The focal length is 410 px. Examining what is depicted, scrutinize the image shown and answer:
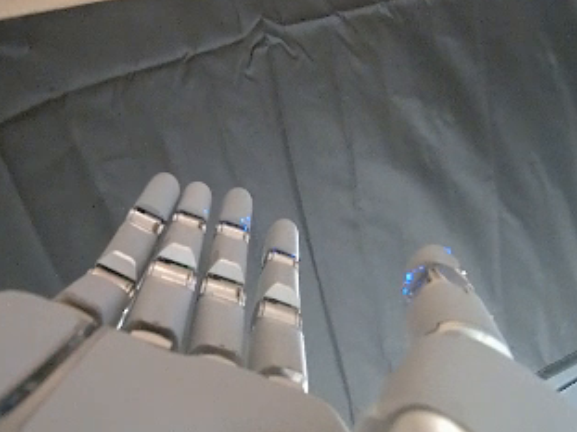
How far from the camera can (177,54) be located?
585mm

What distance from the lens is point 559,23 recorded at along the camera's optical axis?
84.7cm

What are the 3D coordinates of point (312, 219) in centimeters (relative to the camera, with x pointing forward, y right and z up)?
(69.7, 3.7, -0.8)

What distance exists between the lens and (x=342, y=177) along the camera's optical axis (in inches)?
27.90

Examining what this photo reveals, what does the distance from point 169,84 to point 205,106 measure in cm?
5.6

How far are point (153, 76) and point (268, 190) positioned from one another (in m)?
0.225

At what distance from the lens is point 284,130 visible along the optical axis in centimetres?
65.9

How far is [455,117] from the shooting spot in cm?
78.1

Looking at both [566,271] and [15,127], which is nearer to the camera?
[15,127]

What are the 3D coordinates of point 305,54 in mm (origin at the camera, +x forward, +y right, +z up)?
(658, 21, 223)

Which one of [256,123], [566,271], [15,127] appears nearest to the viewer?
[15,127]

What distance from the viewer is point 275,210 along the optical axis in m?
0.669

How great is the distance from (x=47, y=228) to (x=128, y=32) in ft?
0.883

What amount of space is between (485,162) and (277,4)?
0.466 m

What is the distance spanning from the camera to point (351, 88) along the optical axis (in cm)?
69.5

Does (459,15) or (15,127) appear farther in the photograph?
(459,15)

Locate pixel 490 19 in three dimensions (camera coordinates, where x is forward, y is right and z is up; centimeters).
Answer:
(78.4, 34.3, 30.8)

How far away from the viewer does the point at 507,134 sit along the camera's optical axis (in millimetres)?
832

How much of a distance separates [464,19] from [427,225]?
0.324 metres

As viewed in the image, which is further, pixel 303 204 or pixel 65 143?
pixel 303 204

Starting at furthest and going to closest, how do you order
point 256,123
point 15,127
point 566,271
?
point 566,271
point 256,123
point 15,127

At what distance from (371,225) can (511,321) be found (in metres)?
0.407

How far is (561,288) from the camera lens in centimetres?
94.5
